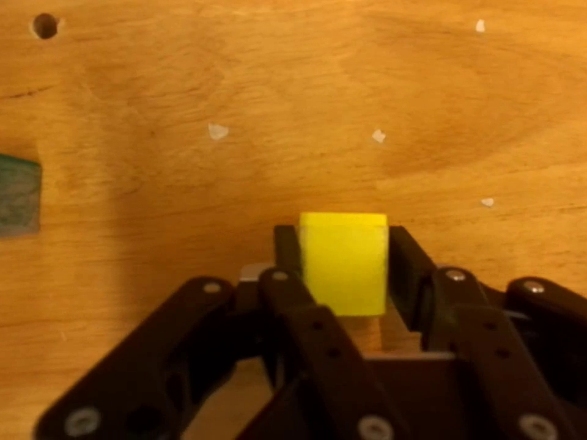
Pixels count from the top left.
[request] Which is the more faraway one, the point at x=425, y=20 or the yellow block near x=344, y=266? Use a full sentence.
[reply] Of the point at x=425, y=20 and the yellow block near x=344, y=266, the more remote from the camera is the point at x=425, y=20.
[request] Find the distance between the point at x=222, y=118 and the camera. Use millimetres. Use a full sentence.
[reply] Relative to the camera, the point at x=222, y=118 sits at a depth of 183 mm.
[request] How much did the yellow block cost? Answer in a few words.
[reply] Can't tell from the photo.
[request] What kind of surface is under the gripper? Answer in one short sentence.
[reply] It is a light brown wooden surface with visible grain.
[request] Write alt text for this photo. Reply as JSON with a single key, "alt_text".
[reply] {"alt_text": "A black gripper with a yellow block between its fingers, seen from above a wooden surface"}
